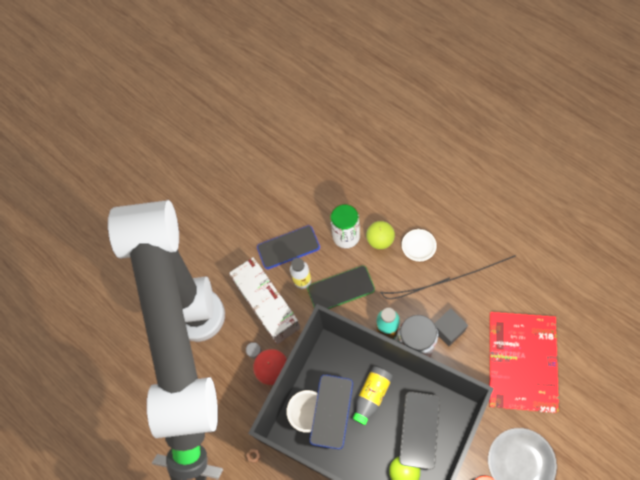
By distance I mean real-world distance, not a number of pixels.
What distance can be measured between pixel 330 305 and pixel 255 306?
0.18m

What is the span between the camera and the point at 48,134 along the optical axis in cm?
187.8

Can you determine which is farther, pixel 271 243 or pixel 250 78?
pixel 250 78

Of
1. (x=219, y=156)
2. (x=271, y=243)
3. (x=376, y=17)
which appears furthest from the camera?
(x=376, y=17)

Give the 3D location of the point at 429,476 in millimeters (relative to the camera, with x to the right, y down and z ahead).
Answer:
(235, 508, 1477)

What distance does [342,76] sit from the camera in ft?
6.18

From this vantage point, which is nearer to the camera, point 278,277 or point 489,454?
point 489,454

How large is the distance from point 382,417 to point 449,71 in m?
0.94

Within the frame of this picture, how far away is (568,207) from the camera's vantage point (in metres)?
1.69

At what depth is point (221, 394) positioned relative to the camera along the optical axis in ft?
5.17

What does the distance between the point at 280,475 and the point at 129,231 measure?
64.9 cm

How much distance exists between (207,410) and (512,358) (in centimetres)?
72.2

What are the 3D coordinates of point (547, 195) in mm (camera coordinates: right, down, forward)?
(565, -110, 1707)

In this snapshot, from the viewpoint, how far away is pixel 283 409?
5.090 ft

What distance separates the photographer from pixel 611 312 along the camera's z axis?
5.203 feet

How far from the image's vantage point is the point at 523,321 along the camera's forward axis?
157.6 centimetres

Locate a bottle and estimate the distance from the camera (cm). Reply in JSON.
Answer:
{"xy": [372, 394], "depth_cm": 150.2}

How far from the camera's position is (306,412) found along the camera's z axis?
5.057 feet
